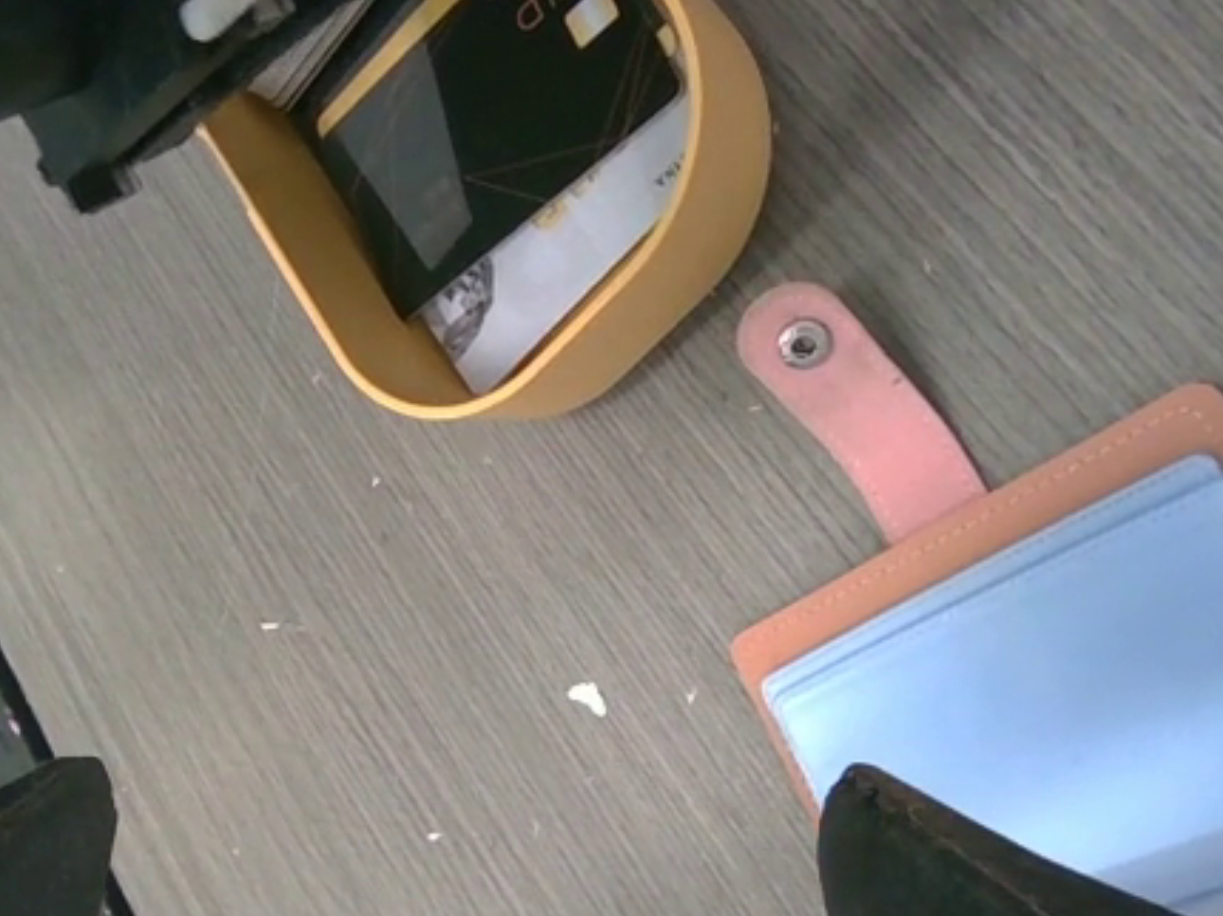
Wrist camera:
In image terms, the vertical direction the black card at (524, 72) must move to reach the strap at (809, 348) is down.
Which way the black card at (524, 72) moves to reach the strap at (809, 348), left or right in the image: right.
